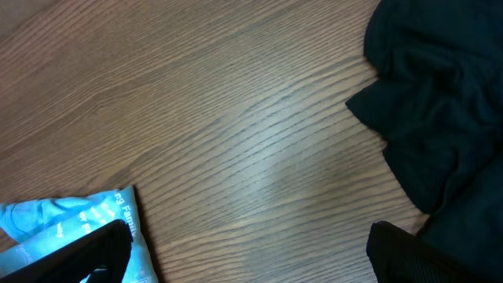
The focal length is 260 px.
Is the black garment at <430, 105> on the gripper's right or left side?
Right for the black garment at <430, 105>.
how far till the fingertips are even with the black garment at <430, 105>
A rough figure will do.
16 cm in the pointing direction.
